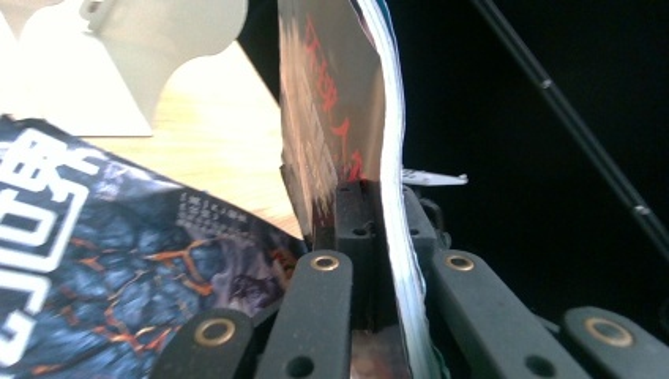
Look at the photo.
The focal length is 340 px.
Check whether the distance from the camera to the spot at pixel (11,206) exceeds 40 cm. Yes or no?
no
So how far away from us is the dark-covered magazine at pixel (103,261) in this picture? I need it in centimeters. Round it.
Estimated at 19 cm.
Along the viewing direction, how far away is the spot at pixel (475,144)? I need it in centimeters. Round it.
It's roughly 114 cm from the lens.
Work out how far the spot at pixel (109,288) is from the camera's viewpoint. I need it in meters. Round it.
Roughly 0.19 m from the viewpoint.
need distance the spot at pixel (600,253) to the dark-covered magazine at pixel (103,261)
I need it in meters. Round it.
The distance is about 1.29 m.
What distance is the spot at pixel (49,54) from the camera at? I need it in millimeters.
It's roughly 304 mm from the lens.
